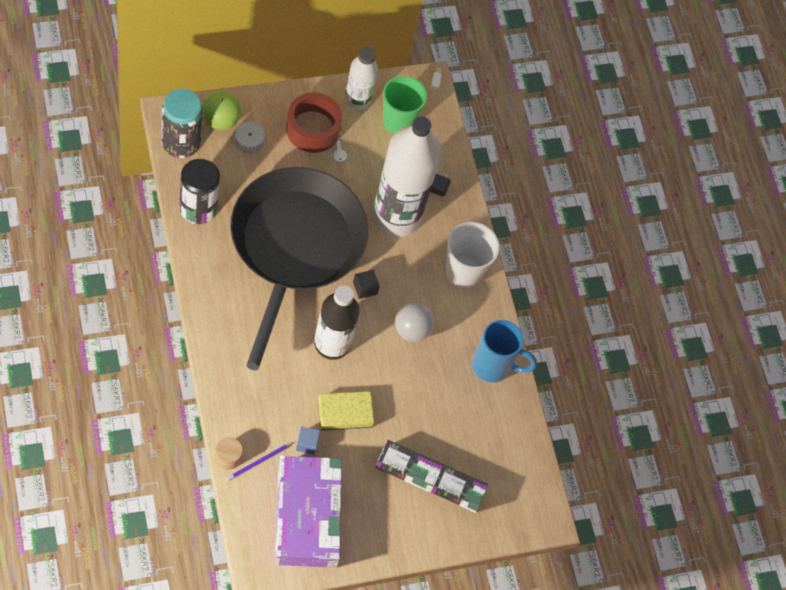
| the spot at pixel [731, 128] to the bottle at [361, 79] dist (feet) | 4 |
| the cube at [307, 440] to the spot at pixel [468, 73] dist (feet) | 5 |
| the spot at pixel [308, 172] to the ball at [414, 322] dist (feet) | 1 |
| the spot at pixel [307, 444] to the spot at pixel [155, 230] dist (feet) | 3 |
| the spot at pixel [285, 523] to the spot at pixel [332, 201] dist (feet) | 2 |
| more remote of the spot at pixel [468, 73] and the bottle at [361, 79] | spot at pixel [468, 73] |
